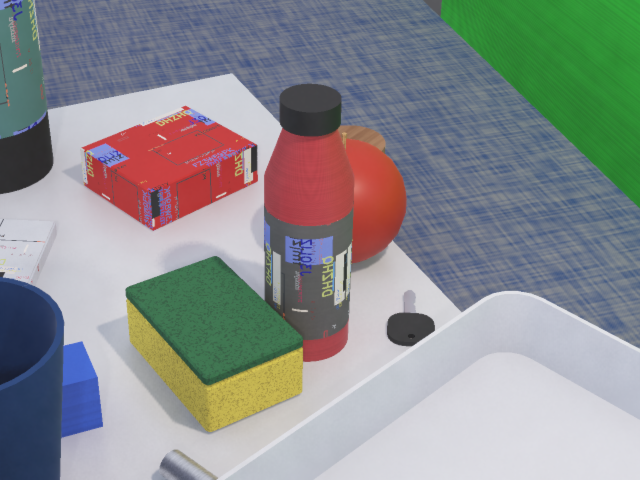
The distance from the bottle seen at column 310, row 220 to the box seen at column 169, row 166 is 186 millimetres.
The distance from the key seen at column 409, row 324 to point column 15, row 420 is 253 millimetres.
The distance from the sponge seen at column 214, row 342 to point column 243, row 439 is 50 millimetres.
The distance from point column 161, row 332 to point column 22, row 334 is 88 millimetres.
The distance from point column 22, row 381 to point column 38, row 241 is 255 millimetres.
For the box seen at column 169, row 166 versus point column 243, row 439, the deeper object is the box seen at column 169, row 166.
